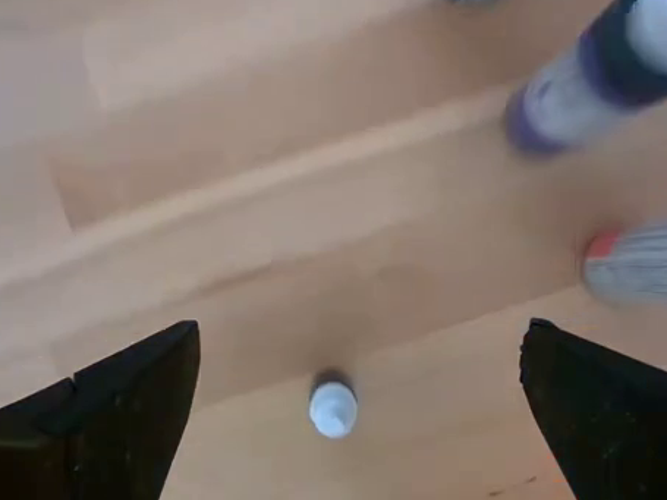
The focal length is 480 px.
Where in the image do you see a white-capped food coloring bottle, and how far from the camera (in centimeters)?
(330, 408), 17.3 centimeters

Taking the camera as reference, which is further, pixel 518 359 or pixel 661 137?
pixel 661 137

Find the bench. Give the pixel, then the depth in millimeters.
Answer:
(46,164), 204 millimeters

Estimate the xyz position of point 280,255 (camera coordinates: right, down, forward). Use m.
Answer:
(-0.023, 0.003, 0.207)

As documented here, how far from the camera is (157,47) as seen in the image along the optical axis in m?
0.209

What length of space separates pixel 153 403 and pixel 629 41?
0.152 m

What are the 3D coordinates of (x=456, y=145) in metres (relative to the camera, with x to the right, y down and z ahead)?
(0.054, -0.046, 0.213)

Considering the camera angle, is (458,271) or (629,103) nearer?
(629,103)

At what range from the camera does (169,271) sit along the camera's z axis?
8.06 inches

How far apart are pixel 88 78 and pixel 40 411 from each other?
0.192m

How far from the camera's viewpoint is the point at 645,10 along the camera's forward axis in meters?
0.131

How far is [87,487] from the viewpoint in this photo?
58 mm

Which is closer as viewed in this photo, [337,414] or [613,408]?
[613,408]

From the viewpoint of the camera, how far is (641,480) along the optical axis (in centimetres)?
6.4

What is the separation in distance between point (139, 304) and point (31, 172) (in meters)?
0.078

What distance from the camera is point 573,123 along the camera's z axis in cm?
17.7

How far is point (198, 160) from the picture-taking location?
20.8cm

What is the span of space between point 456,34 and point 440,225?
0.280 ft

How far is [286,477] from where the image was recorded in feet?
0.666
